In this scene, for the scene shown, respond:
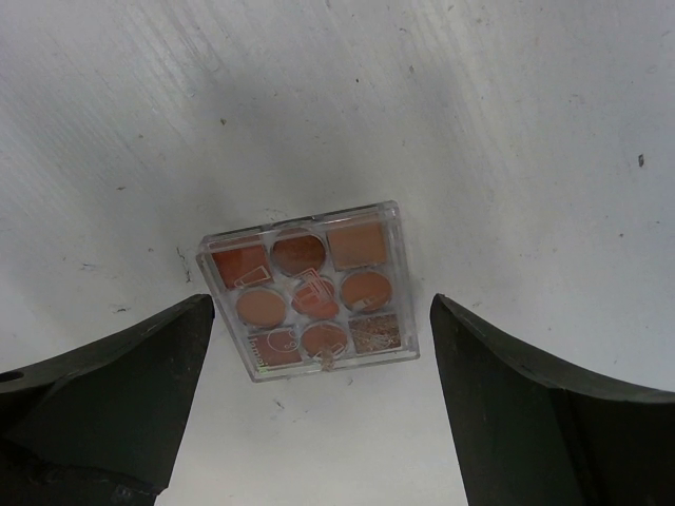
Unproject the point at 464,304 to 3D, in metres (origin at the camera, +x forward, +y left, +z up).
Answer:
(0.165, -0.051, -0.018)

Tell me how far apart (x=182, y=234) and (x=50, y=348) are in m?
0.089

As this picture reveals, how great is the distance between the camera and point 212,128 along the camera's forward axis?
0.127 meters

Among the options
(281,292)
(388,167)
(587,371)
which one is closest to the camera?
(587,371)

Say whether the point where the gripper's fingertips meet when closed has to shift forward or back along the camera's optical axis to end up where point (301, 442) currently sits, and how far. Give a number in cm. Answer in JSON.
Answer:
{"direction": "forward", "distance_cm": 6.3}

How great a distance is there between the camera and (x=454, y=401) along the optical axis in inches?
4.80

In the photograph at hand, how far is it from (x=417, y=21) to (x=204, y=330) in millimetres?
117

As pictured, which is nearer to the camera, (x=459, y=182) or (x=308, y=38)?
(x=308, y=38)

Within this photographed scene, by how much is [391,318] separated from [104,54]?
128 mm

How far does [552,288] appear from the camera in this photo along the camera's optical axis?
0.528 ft

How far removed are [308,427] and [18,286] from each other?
14.0 cm

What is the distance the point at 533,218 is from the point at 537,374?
8.1 centimetres

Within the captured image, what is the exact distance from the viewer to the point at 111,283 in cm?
15.8

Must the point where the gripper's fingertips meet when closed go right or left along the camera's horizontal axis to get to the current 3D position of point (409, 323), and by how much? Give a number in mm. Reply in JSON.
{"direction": "right", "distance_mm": 35}

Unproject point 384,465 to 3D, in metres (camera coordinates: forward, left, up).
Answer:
(0.224, -0.025, -0.113)

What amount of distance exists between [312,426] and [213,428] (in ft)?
0.164

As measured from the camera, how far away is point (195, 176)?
0.445 ft

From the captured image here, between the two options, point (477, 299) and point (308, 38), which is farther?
point (477, 299)

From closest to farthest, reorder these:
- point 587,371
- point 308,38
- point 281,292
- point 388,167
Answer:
point 587,371, point 308,38, point 388,167, point 281,292

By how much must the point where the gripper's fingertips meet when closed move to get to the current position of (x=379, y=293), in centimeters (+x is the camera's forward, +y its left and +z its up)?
(0.6, -2.2, 0.4)

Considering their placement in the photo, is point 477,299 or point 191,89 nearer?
point 191,89

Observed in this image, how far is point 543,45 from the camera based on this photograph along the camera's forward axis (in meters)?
0.115

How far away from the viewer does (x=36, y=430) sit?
64 millimetres

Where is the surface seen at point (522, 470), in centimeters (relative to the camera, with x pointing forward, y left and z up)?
(7.7, -3.5, -4.0)

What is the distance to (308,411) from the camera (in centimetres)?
20.0

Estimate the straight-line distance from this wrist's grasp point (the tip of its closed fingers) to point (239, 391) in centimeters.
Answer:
7.4

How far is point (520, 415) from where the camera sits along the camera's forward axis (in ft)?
0.257
